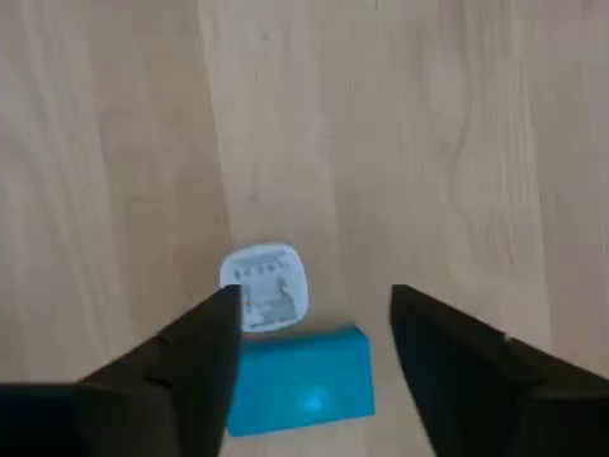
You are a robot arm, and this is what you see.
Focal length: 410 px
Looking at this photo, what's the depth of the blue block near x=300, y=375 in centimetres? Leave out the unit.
16
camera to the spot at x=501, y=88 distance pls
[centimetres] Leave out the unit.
19
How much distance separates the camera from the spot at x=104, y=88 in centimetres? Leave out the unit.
16
